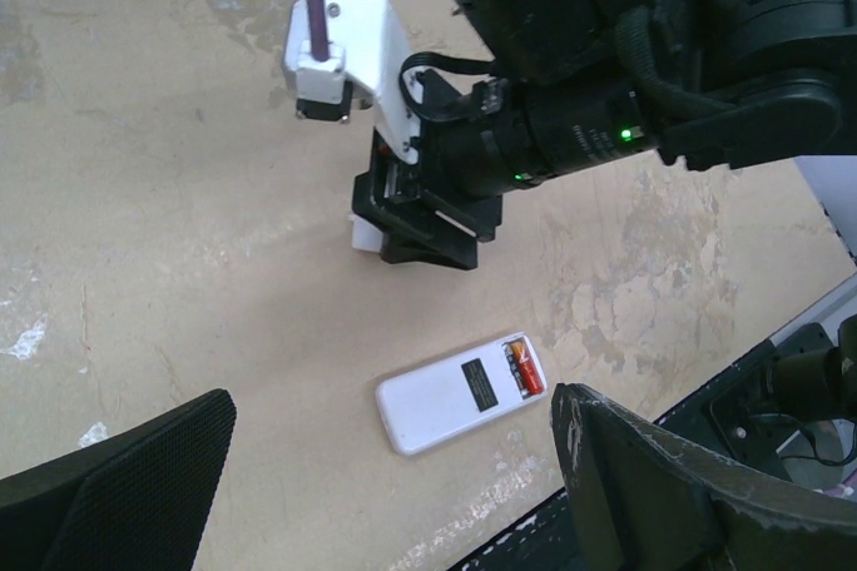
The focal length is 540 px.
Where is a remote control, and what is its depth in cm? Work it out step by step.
Pixel: (434, 407)
Edge pixels: (447, 357), (475, 427)
Apparent size = sqrt((475 - 447)**2 + (427 - 357)**2) = 75 px
Physical size ~ 5.4 cm
Distance = focal length * physical size / apparent size = 540 * 5.4 / 75 = 38.9 cm
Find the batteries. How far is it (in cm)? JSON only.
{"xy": [529, 371], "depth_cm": 41.8}
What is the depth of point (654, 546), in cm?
9.4
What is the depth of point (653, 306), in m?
0.50
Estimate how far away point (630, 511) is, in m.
0.10
